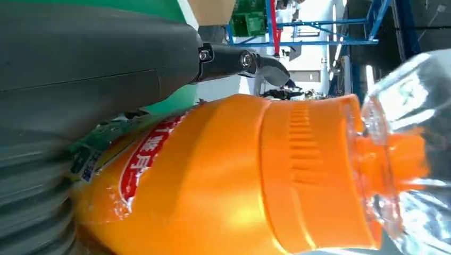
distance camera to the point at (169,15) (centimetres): 68.2
